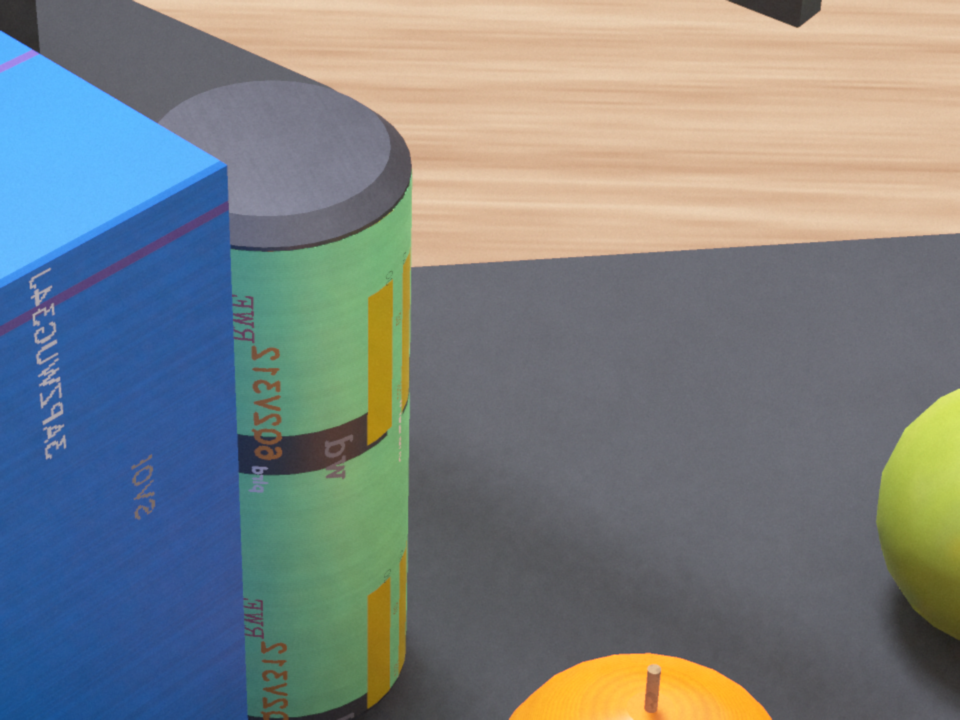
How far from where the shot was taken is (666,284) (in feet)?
2.335

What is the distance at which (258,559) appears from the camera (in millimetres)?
547

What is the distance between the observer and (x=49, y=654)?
451mm

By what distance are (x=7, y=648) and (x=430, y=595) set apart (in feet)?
0.617

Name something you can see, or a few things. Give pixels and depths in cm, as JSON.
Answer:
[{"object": "can", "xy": [317, 387], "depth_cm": 52.2}]

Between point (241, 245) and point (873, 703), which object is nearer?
point (241, 245)

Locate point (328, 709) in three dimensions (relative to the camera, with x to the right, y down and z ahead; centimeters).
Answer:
(-3.1, 7.2, 57.6)

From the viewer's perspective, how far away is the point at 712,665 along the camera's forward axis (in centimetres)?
60.4

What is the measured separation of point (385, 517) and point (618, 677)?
63 mm

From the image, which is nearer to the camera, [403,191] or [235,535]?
[235,535]

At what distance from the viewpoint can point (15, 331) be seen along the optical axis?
410 mm

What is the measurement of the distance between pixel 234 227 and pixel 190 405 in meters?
0.060

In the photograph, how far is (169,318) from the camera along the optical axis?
1.428 feet

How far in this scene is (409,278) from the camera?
0.533 metres

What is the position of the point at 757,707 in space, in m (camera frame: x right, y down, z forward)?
(0.053, 0.066, 0.527)

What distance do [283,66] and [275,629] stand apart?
25.1cm

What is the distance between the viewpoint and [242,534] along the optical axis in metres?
0.544
